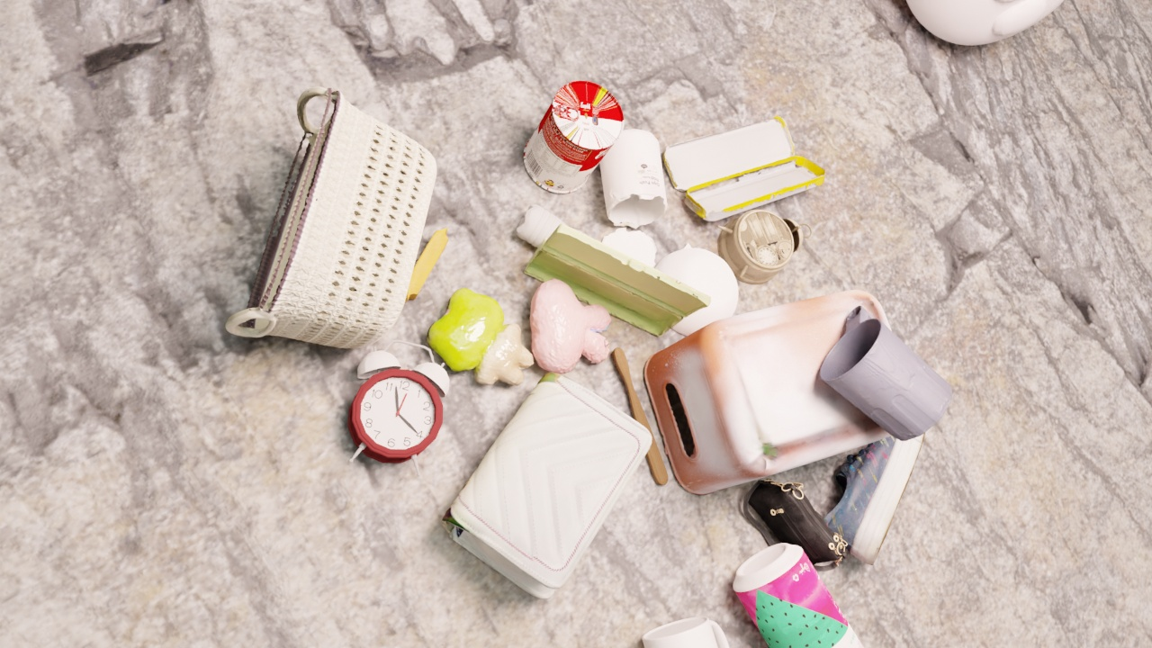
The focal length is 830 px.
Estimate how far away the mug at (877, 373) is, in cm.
86.7
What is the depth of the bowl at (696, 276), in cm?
101.3
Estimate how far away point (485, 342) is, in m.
0.884
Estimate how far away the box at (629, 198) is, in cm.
100.4
